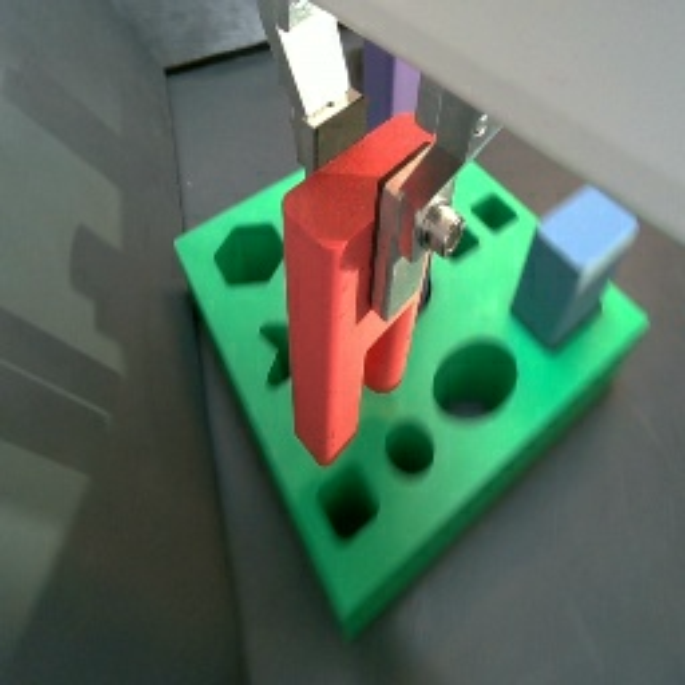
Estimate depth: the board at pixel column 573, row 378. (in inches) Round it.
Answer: 9 inches
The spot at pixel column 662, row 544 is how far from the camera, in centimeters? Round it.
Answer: 24 centimeters
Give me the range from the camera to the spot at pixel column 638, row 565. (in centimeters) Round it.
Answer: 24 centimeters
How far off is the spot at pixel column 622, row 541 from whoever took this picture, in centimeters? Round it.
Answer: 25 centimeters
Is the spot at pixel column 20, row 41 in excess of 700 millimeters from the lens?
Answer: no
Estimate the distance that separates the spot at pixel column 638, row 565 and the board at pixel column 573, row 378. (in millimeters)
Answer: 89 millimeters
